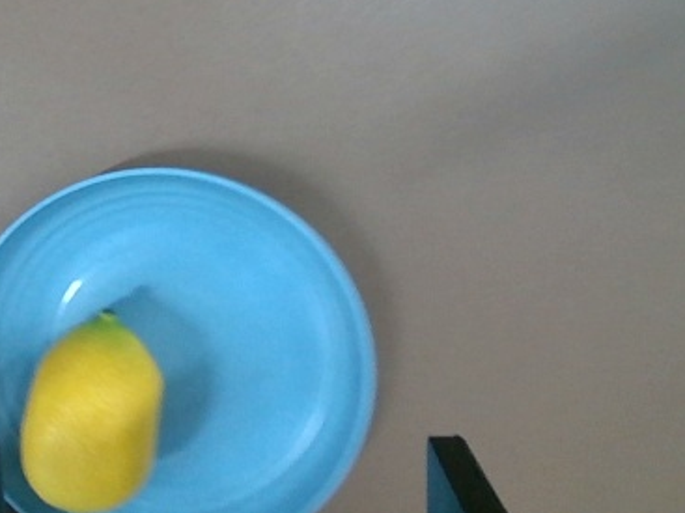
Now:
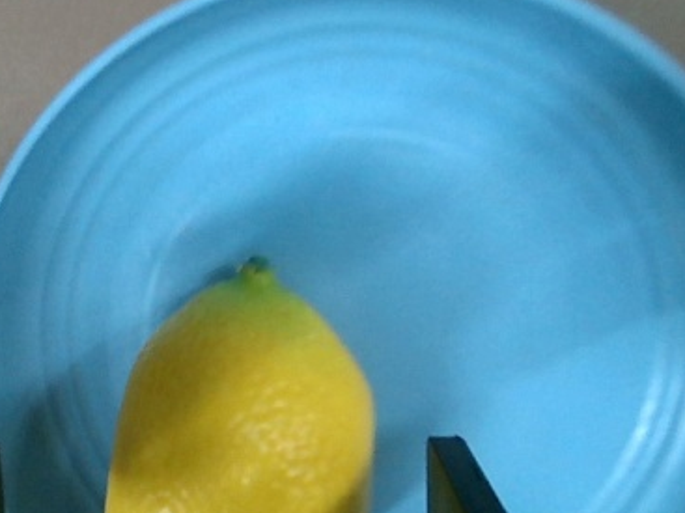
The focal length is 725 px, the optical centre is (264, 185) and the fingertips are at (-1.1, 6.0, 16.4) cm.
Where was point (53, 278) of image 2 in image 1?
[4, 316]
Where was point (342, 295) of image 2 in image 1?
[153, 333]
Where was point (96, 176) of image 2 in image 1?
[31, 259]
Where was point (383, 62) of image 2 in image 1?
[180, 215]
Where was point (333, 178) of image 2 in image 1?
[152, 272]
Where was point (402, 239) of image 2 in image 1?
[185, 309]
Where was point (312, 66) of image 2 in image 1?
[145, 212]
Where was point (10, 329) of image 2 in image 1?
out of view
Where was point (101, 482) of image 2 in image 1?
[20, 419]
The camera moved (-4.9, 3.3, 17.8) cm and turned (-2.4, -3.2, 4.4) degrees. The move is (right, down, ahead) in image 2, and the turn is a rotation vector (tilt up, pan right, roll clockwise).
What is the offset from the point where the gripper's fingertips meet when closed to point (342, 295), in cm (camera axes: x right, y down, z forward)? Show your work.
Same point in image 1: (153, 333)
Lens distortion: small
Without the rotation = (153, 333) rotated by (2.4, 3.2, -4.4) degrees = (205, 307)
Parallax in x = 205 - 342 = -137 px
Pixels from centre = 205 - 264 = -59 px
Depth = (focal length · move right - pixels from centre · move ahead) / parallax = (725 · (-4.9) - (-59) · 17.8) / (-137) = (-3552.5 - (-1050.2)) / (-137) = -2502.3 / (-137) = 18.3 cm
Right of the camera = (x - centre x) · depth / focal length = (342 - 264) · 18.3 / 725 = 2.0 cm
Down from the camera = (y - centre y) · depth / focal length = (295 - 185) · 18.3 / 725 = 2.8 cm
From the fingertips = (right, down, depth) - fingertips = (2.0, 2.8, 18.3) - (-1.1, 6.0, 16.4) = (3.1, -3.2, 1.9) cm
Between the fingers? no
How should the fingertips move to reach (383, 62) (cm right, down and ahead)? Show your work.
Same point in image 1: (180, 215)
Lens distortion: small
Without the rotation = (180, 215) rotated by (2.4, 3.2, -4.4) degrees = (222, 189)
Parallax in x = 222 - 383 = -161 px
Pixels from centre = 222 - 264 = -42 px
Depth = (focal length · move right - pixels from centre · move ahead) / parallax = (725 · (-4.9) - (-42) · 17.8) / (-161) = (-3552.5 - (-747.6)) / (-161) = -2804.9 / (-161) = 17.4 cm
Right of the camera = (x - centre x) · depth / focal length = (383 - 264) · 17.4 / 725 = 2.9 cm
Down from the camera = (y - centre y) · depth / focal length = (62 - 185) · 17.4 / 725 = -3.0 cm
From the fingertips = (right, down, depth) - fingertips = (2.9, -3.0, 17.4) - (-1.1, 6.0, 16.4) = (4.0, -9.0, 1.0) cm
Between the fingers? no
